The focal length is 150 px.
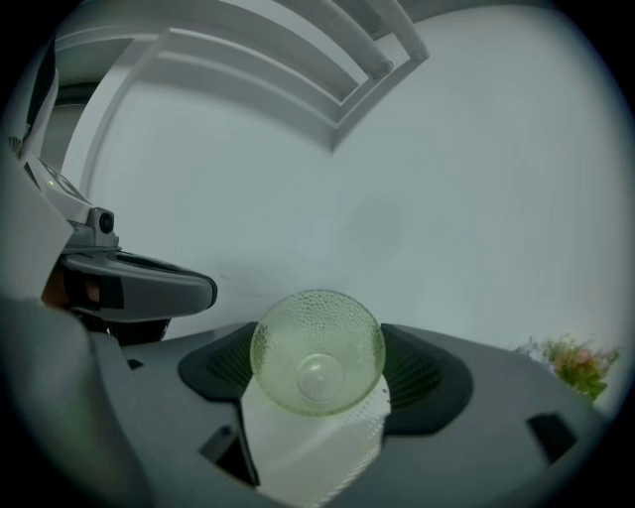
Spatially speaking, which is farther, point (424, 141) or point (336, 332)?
point (424, 141)

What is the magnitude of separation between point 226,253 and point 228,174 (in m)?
0.278

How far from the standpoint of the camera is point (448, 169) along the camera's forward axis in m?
0.307

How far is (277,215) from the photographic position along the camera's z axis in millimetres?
585

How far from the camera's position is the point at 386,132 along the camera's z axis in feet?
1.509

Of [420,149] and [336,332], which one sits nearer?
[336,332]

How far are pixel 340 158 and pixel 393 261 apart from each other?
0.535 m

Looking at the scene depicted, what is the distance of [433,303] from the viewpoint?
33.0 cm

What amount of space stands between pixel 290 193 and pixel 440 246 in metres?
0.564

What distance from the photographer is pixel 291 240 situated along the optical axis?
0.645 metres

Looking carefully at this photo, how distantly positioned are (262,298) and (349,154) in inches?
29.19

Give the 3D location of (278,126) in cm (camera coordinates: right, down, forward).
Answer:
(-16.3, -51.4, 50.3)

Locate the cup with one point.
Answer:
[318,350]

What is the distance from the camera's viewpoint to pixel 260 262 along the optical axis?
573 mm

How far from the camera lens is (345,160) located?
2.029 feet

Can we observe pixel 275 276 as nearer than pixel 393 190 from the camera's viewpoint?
No

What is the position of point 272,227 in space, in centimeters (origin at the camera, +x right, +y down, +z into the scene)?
(-18.2, -9.3, 58.1)

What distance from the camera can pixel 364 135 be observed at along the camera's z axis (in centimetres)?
54.0
